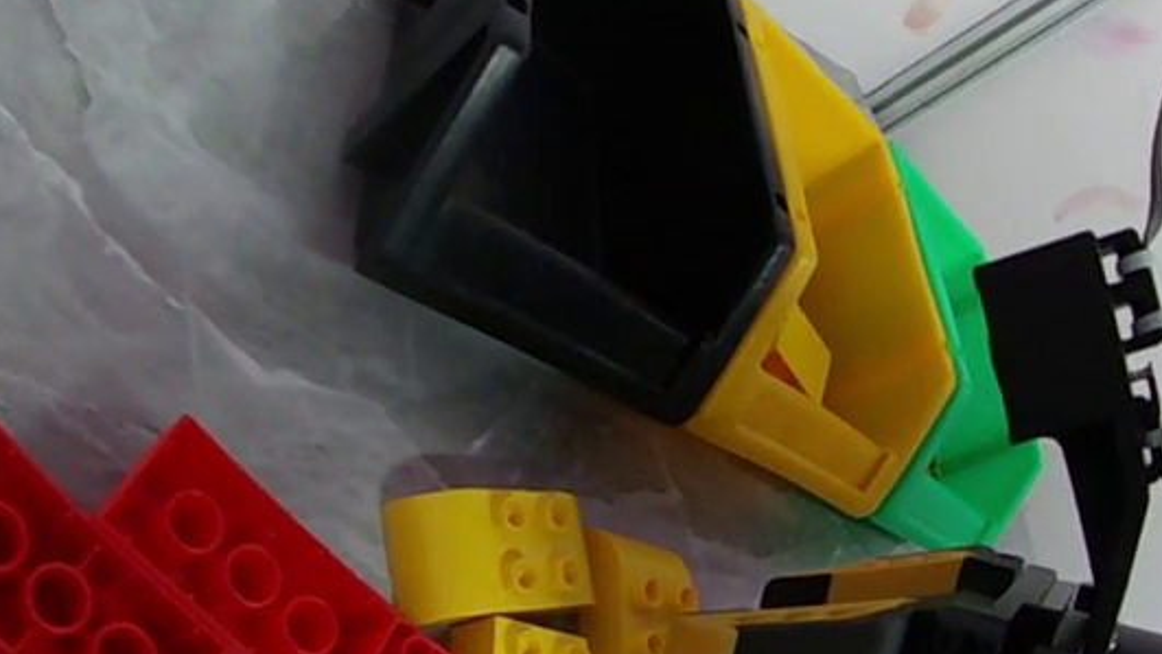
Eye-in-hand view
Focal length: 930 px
Taking the yellow bin at <856, 285> as reference, the black bin at <563, 147> appears on the left side in the photo.
toward the yellow bin at <856, 285>, the camera-relative depth direction for the yellow lego at <473, 550>: farther
The yellow bin at <856, 285> sits, compared with the yellow lego at <473, 550>, to the right in the photo.
the depth move for the yellow lego at <473, 550> to reach the black bin at <563, 147>, relative to the camera, is farther
The way the yellow bin at <856, 285> must go, vertically in the frame, to land at the yellow lego at <473, 550> is down.
